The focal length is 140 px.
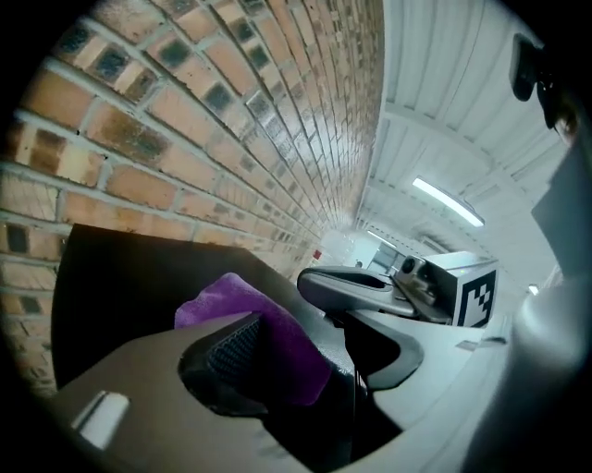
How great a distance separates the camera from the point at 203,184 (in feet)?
0.745

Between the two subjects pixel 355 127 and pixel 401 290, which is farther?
pixel 355 127

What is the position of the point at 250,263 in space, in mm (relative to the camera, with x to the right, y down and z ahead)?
(-127, 67, 336)

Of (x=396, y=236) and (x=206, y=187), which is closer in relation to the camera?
(x=206, y=187)

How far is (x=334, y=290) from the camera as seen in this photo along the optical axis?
0.107m

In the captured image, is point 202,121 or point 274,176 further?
point 274,176

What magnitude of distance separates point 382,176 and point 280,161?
9.161 feet

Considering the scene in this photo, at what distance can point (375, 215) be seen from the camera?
3.644 meters

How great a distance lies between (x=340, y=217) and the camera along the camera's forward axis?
5.487ft

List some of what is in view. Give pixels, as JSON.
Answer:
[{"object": "cloth", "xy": [269, 323]}]

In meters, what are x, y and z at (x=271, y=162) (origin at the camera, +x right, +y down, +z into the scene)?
(-0.078, -0.201, 0.342)

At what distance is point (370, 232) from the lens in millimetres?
3707

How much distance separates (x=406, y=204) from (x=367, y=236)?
1.463 meters

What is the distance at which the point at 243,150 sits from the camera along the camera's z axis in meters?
0.258

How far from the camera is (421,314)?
7.8 cm

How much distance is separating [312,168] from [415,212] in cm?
315.9

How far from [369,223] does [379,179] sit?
57.67 inches

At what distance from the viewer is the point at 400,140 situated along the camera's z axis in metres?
1.427
